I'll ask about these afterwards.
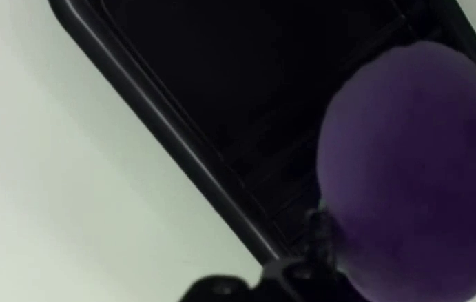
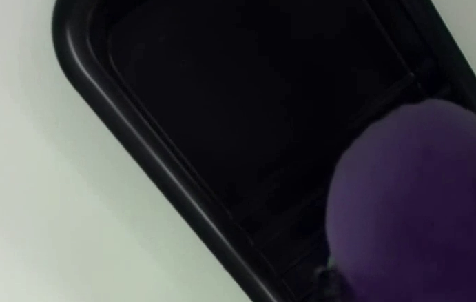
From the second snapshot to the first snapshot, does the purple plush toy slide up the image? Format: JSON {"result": "yes"}
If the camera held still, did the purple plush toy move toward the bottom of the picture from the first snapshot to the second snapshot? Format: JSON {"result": "yes"}
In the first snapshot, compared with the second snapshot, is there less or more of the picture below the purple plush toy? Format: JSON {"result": "more"}
